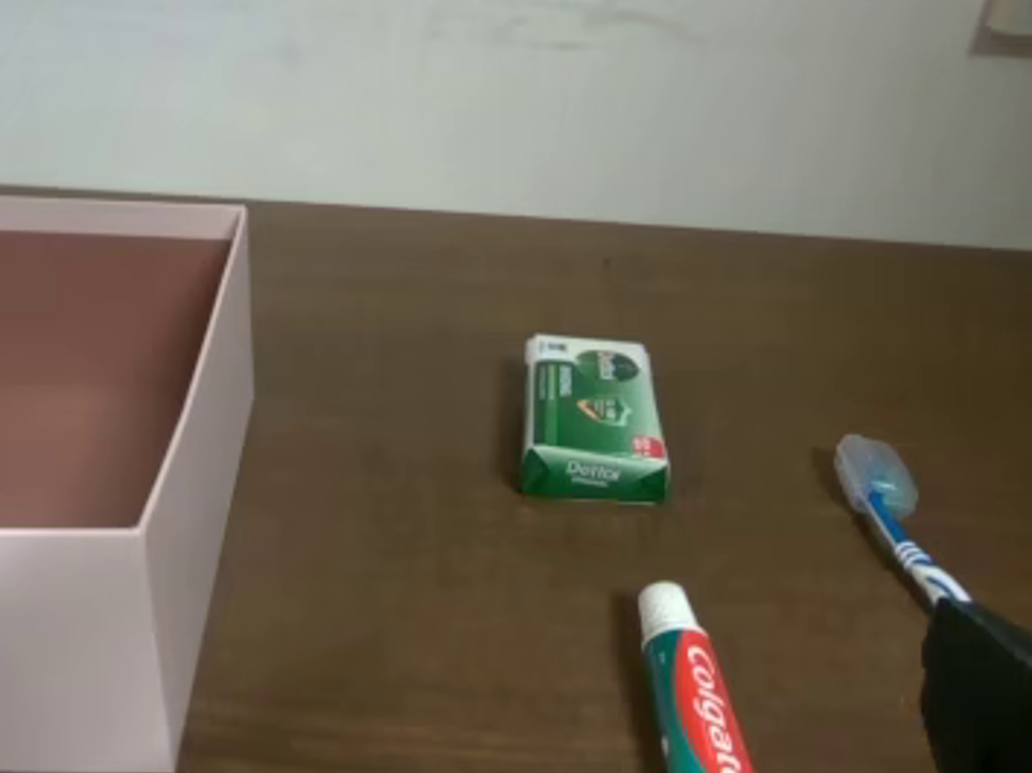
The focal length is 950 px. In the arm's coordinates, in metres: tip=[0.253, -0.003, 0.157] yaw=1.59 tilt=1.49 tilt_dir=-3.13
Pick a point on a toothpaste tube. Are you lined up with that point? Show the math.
Toothpaste tube: pixel (706, 756)
Spot straight below the gripper: below the image
Gap right in the image ~ 0.086 m
Gap up in the image ~ 0.101 m
Image right, in the arm's axes = (cos(yaw), sin(yaw)) = (cos(1.59), sin(1.59)) = (-0.019, 1.000)
Image up, in the arm's axes = (-sin(yaw), cos(yaw)) = (-1.000, -0.019)
Move = gap right * image right + gap up * image up = 0.086 * (-0.019, 1.000) + 0.101 * (-1.000, -0.019) = (-0.103, 0.084) m
New position = tip + move = (0.253, -0.003) + (-0.103, 0.084) = (0.150, 0.081) m
Length of the move = sqrt((-0.103)**2 + 0.084**2) = 0.133 m
Lined up (within 0.02 m)? 0.133 >= 0.02, so no
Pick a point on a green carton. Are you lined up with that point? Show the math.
Green carton: pixel (596, 459)
Spot straight below the gripper: below the image
Gap right in the image ~ 0.073 m
Gap up in the image ~ 0.228 m
Image right, in the arm's axes = (cos(yaw), sin(yaw)) = (cos(1.59), sin(1.59)) = (-0.019, 1.000)
Image up, in the arm's axes = (-sin(yaw), cos(yaw)) = (-1.000, -0.019)
Move = gap right * image right + gap up * image up = 0.073 * (-0.019, 1.000) + 0.228 * (-1.000, -0.019) = (-0.229, 0.069) m
New position = tip + move = (0.253, -0.003) + (-0.229, 0.069) = (0.024, 0.066) m
Length of the move = sqrt((-0.229)**2 + 0.069**2) = 0.239 m
Lined up (within 0.02 m)? 0.239 >= 0.02, so no
